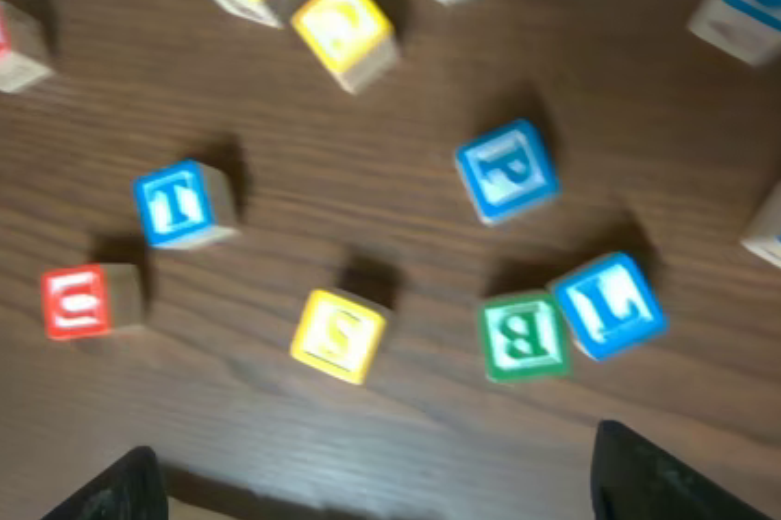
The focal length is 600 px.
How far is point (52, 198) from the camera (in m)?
0.30
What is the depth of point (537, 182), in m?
0.23
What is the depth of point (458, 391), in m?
0.26
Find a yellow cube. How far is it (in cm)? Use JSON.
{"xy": [343, 321], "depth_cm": 24.0}
